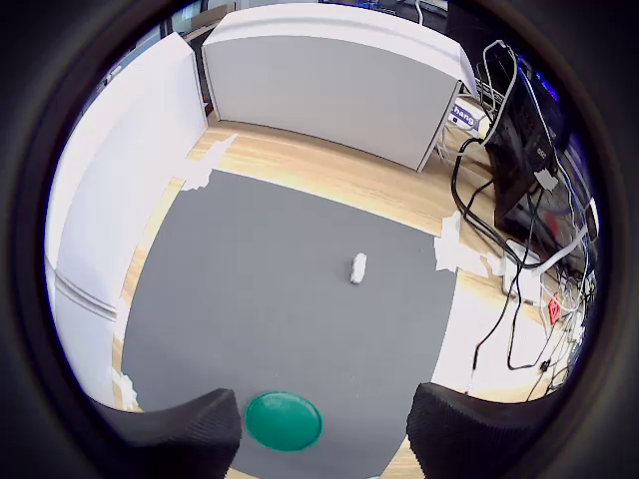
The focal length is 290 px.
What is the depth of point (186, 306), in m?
0.290
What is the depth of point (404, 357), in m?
0.278
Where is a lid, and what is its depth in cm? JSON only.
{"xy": [285, 420], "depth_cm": 24.3}
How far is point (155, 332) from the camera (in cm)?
27.2
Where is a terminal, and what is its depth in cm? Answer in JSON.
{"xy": [358, 267], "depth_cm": 30.1}
